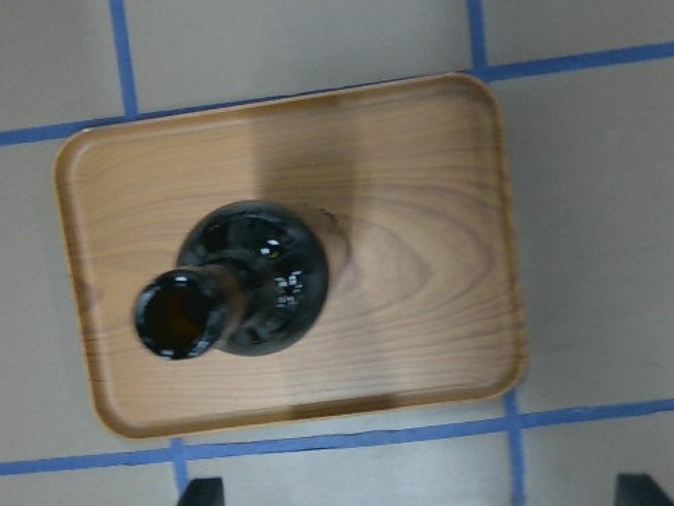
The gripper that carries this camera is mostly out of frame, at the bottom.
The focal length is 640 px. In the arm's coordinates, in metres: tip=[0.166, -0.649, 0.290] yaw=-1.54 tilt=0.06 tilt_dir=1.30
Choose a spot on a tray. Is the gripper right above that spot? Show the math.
Tray: pixel (419, 326)
Going straight down, the gripper lands at: (409, 306)
Error right in the picture ≈ 0.007 m
Error up in the picture ≈ -0.014 m
Picture right, in the arm's axes = (cos(yaw), sin(yaw)) = (cos(-1.54), sin(-1.54)) = (0.031, -1.000)
Picture up, in the arm's axes = (-sin(yaw), cos(yaw)) = (1.000, 0.031)
Move = error right * picture right + error up * picture up = 0.007 * (0.031, -1.000) + (-0.014) * (1.000, 0.031) = (-0.014, -0.007) m
New position = tip + move = (0.166, -0.649) + (-0.014, -0.007) = (0.152, -0.656) m
Distance to move = sqrt((-0.014)^2 + (-0.007)^2) = 0.016 m
Lined up (within 0.02 m)? 0.016 < 0.02, so yes
